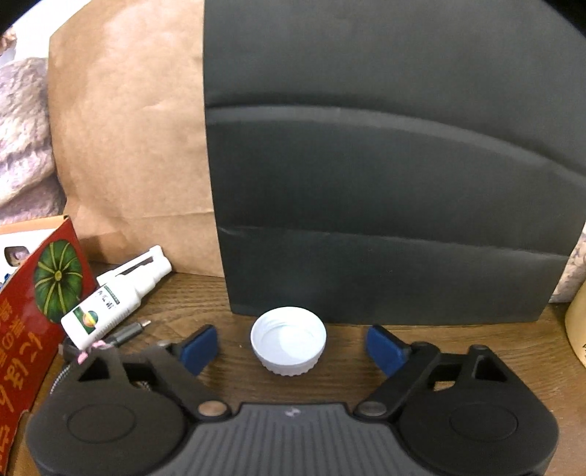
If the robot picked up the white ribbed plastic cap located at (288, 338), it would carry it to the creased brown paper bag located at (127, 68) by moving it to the left in the frame.
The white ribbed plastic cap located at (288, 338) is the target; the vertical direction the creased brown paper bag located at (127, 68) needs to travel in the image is down.
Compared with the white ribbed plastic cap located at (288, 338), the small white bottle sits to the left in the photo.
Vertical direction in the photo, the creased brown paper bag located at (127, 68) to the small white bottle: down.
